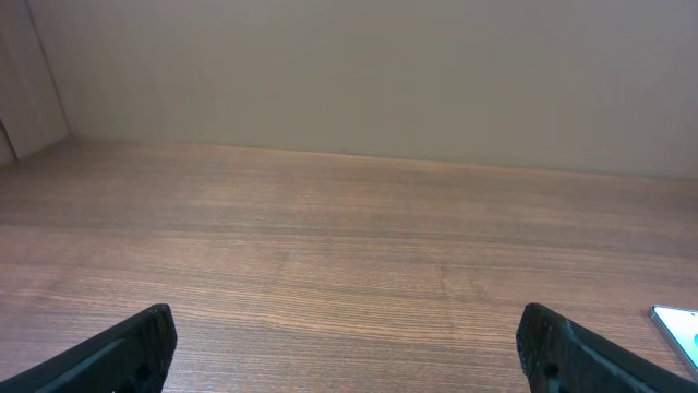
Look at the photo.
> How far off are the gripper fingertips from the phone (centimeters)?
About 39.3 centimeters straight-line.
